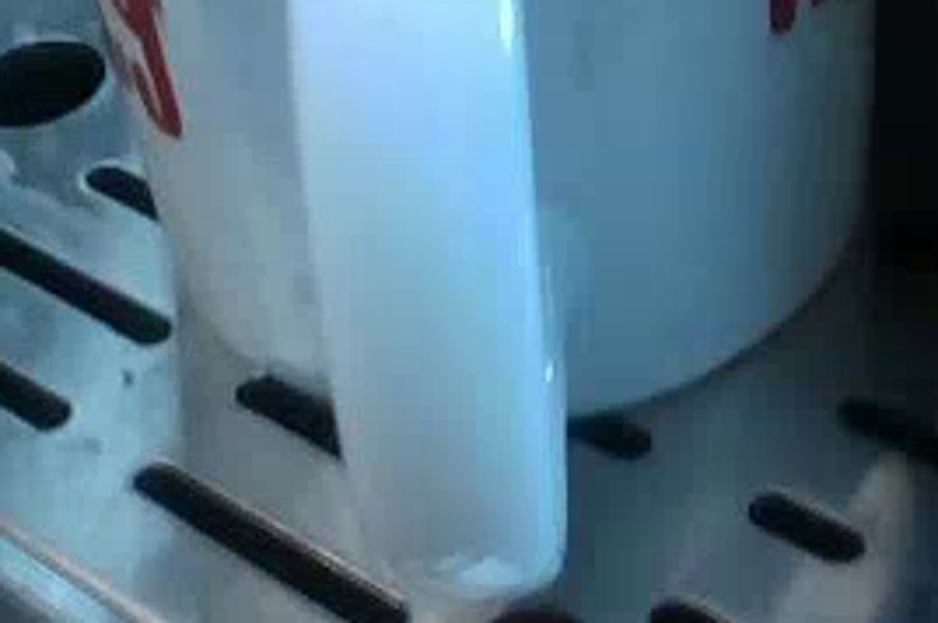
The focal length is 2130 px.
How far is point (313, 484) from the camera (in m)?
0.218
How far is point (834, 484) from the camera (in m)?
0.208
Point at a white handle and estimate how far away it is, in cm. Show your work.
Location: (411, 106)
Edges: (303, 159), (530, 139)
Apparent span = √((530 − 303)² + (159 − 139)²) = 228 px
Real span ≈ 1.6 cm
Depth = focal length × real span / apparent span = 2130 × 1.6 / 228 = 14.9 cm
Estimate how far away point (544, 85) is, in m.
0.187
